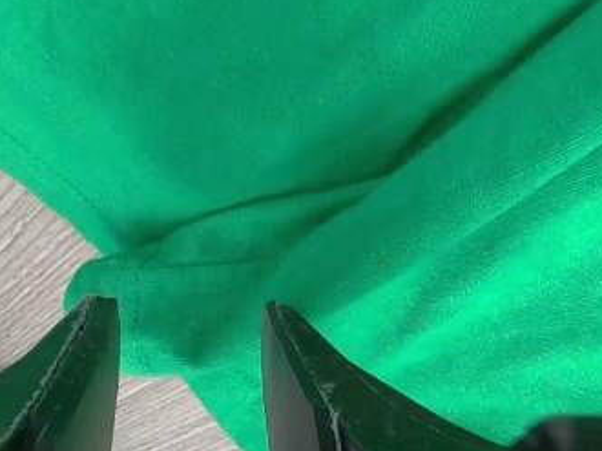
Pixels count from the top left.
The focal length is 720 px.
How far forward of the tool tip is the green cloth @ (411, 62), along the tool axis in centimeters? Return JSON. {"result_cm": 2.8}
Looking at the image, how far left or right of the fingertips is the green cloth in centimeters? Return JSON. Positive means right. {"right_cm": 4.2}
